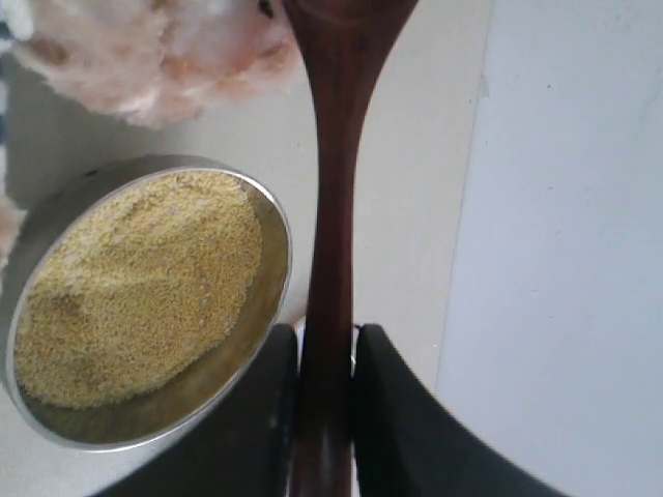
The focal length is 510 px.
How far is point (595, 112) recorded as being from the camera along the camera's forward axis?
44.0cm

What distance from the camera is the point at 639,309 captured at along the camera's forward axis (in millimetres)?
479

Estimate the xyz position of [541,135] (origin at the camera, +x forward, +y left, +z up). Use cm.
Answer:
(48.2, -19.9, 8.5)

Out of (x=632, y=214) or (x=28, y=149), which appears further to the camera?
(x=632, y=214)

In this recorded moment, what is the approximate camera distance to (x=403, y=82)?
406 mm

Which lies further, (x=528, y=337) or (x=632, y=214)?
(x=528, y=337)

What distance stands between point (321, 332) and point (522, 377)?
58.4 centimetres

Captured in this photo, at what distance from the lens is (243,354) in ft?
0.927

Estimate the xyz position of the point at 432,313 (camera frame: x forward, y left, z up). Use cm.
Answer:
(61.7, -12.5, -10.5)

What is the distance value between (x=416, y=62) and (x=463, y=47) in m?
0.072

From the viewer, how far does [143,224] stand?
0.227 metres

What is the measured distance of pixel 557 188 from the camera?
19.30 inches

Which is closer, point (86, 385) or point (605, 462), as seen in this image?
point (86, 385)

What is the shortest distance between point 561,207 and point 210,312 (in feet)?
1.206

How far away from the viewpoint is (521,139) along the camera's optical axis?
0.497m

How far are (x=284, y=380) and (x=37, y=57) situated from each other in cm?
10.1

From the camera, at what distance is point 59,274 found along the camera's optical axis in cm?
20.3

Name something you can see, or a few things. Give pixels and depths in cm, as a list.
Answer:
- metal bowl [271,222]: 26.3 cm
- wooden spoon [334,186]: 11.1 cm
